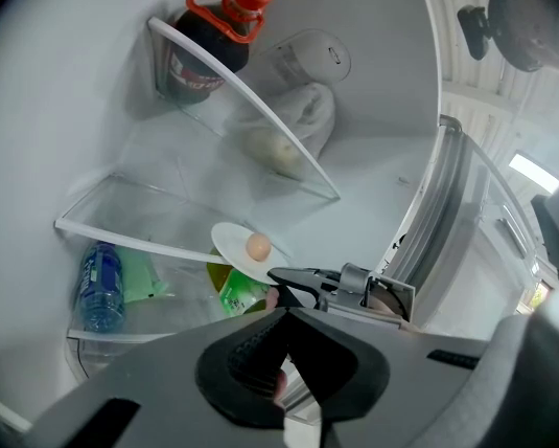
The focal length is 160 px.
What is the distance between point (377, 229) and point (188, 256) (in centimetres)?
32.1

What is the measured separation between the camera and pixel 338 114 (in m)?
0.349

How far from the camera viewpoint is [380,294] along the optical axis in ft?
0.520

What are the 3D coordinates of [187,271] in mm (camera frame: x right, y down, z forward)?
(-270, 137, 417)

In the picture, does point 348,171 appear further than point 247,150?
No

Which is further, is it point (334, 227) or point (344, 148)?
point (344, 148)

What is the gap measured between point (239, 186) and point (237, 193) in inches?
0.82

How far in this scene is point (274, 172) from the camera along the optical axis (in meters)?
0.502

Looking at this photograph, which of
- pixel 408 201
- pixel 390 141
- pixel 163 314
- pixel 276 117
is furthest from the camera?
pixel 163 314

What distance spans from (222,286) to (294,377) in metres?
0.285

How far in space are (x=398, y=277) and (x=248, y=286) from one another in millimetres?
293

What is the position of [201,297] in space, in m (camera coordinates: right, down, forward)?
(-0.278, 0.256, 0.494)

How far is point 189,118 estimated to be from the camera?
322 millimetres

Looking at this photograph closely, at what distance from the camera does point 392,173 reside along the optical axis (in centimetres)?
28.0

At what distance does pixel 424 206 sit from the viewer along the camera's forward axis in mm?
227

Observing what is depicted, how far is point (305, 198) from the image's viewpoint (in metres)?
0.404

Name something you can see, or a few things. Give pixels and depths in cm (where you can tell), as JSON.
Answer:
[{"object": "plate", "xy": [240, 248], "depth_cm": 25.3}, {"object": "blue water bottle", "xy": [101, 286]}]

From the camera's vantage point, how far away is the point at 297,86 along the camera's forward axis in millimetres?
306
